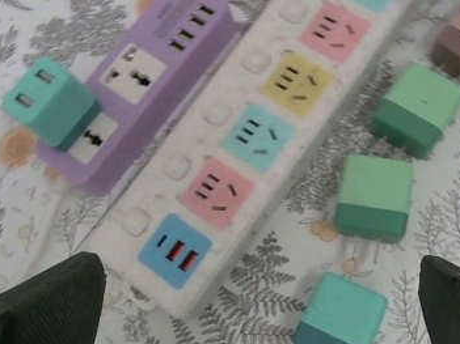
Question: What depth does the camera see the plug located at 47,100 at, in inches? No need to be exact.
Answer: About 11 in from the camera.

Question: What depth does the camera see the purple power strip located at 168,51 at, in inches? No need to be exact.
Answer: About 13 in from the camera.

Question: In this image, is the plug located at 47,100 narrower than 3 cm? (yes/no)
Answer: No.

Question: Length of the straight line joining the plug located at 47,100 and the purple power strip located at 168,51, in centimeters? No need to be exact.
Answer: Around 9 cm.

